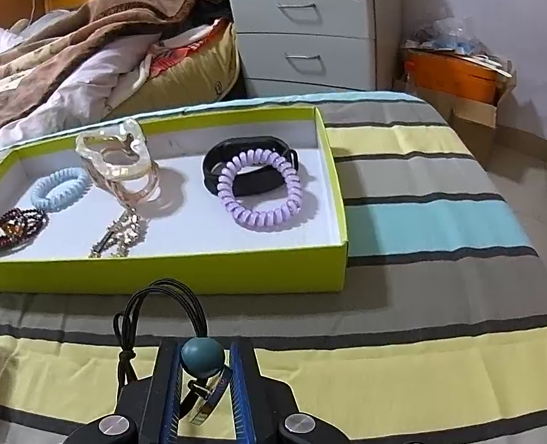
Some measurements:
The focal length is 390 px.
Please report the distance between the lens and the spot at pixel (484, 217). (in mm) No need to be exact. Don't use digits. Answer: two hundred twenty-eight millimetres
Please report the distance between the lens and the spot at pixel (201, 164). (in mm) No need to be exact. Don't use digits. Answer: two hundred ninety-two millimetres
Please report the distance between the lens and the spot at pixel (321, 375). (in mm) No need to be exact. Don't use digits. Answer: one hundred sixty-one millimetres
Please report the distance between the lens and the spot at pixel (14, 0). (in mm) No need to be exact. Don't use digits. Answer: one thousand five hundred thirty-three millimetres
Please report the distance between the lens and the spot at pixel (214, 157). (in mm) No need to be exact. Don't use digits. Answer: two hundred eighty-two millimetres
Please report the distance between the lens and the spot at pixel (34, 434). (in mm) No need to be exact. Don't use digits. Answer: one hundred thirty-seven millimetres
